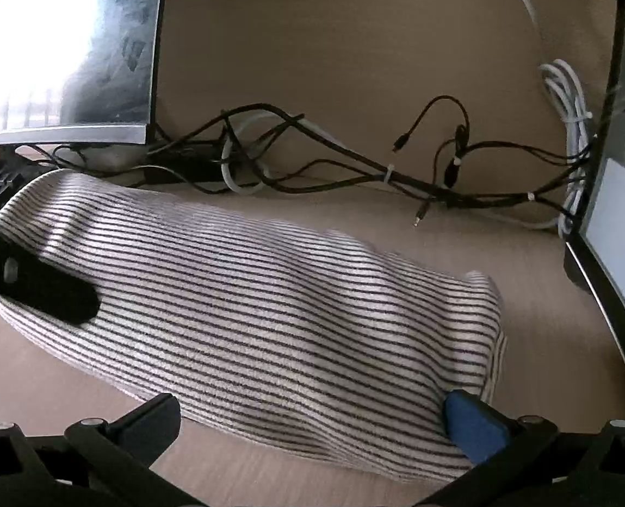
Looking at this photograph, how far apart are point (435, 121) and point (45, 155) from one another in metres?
0.48

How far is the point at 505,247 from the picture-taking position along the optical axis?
36.7 cm

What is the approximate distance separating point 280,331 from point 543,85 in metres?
0.38

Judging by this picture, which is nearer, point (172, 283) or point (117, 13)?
point (172, 283)

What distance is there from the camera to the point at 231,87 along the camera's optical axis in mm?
447

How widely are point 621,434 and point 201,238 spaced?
17.7 cm

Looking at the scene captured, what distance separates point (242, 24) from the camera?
1.356ft

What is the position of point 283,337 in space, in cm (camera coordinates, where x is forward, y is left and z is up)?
(14.6, 1.1, -3.1)

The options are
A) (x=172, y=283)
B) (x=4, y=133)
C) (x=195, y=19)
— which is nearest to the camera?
(x=172, y=283)

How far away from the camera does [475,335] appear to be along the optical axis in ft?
0.48

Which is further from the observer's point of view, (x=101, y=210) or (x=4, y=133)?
(x=4, y=133)

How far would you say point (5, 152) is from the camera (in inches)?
15.55

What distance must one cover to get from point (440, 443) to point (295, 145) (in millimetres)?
385

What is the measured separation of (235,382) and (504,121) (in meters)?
0.38

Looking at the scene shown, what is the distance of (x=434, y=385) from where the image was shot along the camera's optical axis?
0.448 feet

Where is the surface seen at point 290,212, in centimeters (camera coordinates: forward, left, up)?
(39.0, 2.1, 3.9)

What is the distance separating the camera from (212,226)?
0.20 m

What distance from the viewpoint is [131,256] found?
0.577 ft

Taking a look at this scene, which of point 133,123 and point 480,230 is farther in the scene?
point 480,230

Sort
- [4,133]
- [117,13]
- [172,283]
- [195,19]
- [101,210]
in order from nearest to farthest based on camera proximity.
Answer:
[172,283] < [101,210] < [117,13] < [4,133] < [195,19]

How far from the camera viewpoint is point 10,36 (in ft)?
0.94

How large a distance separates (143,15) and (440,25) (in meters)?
0.28

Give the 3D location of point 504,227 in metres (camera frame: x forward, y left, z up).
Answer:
(0.405, -0.207, 0.032)
